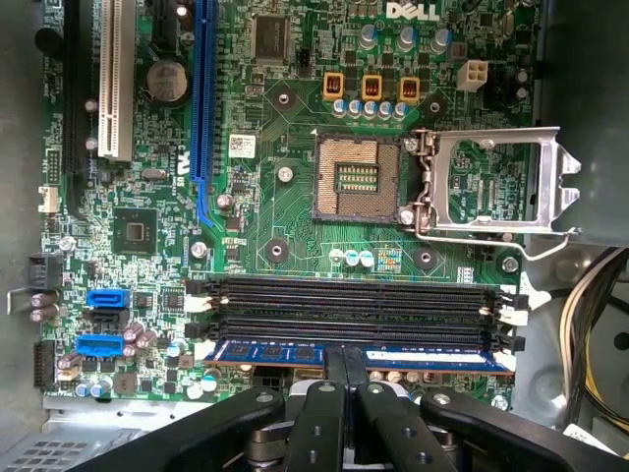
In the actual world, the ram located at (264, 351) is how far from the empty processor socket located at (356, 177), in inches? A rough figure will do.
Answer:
4 in
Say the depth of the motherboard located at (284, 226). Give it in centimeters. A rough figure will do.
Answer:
20 cm
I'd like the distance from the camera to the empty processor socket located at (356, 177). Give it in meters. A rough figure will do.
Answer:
0.19 m
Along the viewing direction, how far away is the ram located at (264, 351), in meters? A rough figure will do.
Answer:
0.18 m
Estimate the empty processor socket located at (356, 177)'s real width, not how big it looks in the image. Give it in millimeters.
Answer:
39 mm
